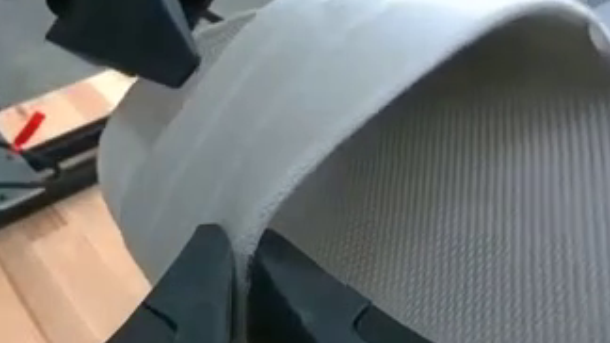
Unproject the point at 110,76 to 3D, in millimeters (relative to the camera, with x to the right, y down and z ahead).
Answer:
(-249, -122, 752)

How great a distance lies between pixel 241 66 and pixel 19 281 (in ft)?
1.45

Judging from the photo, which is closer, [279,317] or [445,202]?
[279,317]

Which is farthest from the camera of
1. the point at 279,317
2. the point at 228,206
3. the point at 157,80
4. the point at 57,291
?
the point at 57,291

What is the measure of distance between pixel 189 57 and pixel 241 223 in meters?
0.09

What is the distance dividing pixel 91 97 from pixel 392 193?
1.991 ft

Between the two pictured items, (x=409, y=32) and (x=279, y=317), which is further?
(x=409, y=32)

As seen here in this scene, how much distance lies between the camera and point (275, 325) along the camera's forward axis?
84mm

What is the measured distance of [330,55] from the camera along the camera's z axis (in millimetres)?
125

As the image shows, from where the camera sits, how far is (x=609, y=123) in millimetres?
163

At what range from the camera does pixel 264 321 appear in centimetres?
8.8

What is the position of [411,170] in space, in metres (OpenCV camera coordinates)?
(0.028, 0.000, 0.176)

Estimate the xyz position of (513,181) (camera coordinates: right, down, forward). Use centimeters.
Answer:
(5.3, 0.2, 17.2)

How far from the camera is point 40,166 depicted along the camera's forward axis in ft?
1.91

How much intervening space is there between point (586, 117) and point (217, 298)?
0.402 feet

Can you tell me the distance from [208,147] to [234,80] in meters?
0.02

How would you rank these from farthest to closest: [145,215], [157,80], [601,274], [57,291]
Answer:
[57,291] → [157,80] → [601,274] → [145,215]

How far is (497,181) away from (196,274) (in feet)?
0.37

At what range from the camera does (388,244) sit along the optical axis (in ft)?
0.56

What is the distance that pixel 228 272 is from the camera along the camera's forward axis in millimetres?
85

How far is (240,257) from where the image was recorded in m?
0.10

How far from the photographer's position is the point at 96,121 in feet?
2.15

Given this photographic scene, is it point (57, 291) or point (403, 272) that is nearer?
point (403, 272)
